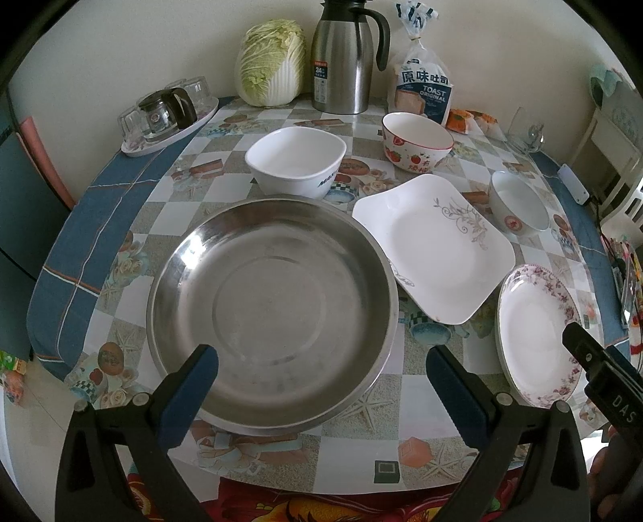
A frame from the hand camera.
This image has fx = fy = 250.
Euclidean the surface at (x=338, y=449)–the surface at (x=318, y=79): 58.4 cm.
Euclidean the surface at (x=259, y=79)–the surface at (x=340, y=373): 52.1 cm.
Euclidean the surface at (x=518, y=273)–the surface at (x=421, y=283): 13.6 cm.
